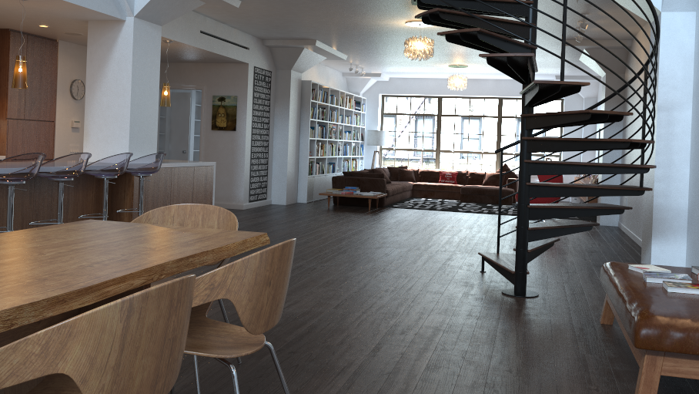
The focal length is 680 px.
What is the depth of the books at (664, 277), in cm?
401.8
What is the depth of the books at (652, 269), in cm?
434.0
